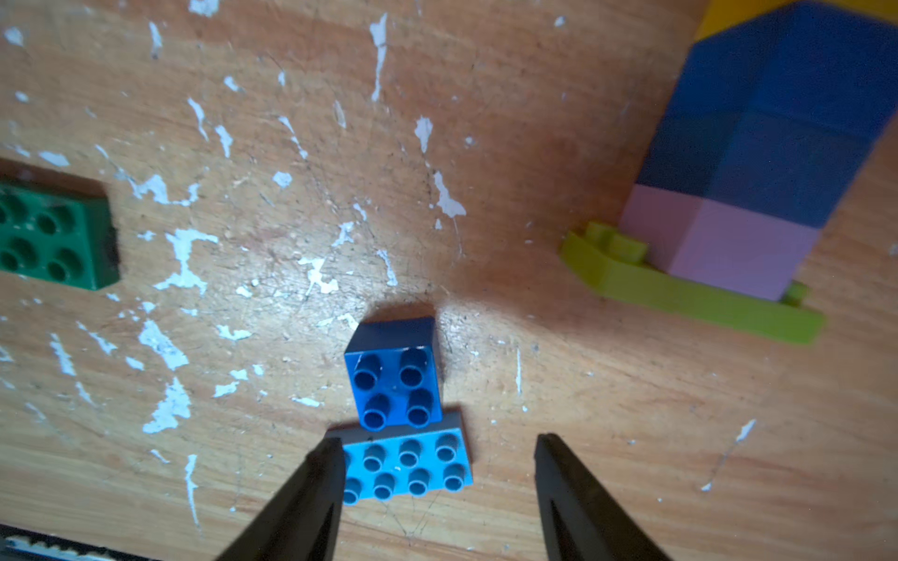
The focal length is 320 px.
[request] Set the gripper width for the blue brick at (391, 351): how wide is it?
[A] 6 cm
[B] 10 cm
[C] 3 cm
[reply] [C] 3 cm
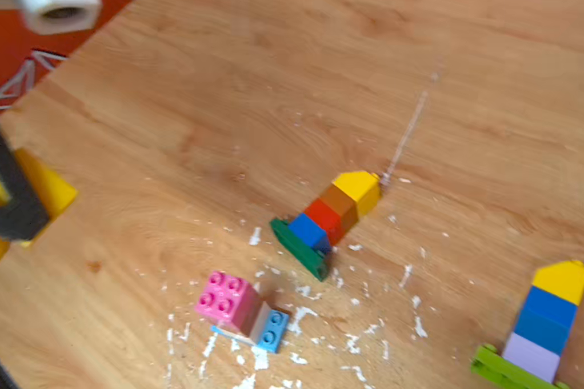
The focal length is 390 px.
[request] Set the gripper width for the pink brick at (228, 304): how wide is it?
[A] 4 cm
[B] 3 cm
[reply] [A] 4 cm
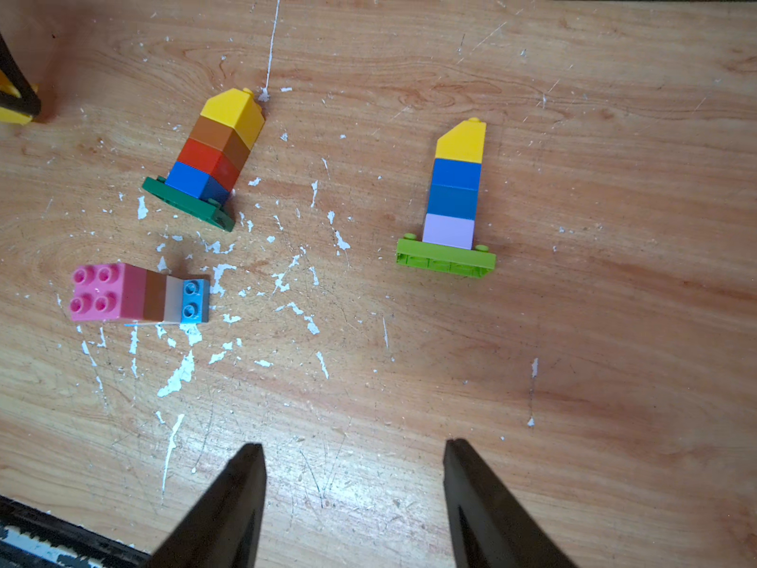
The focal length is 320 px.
[request] Set the gripper width for the yellow brick at (460, 145): how wide is it? Roughly is fine.
[reply] 3 cm
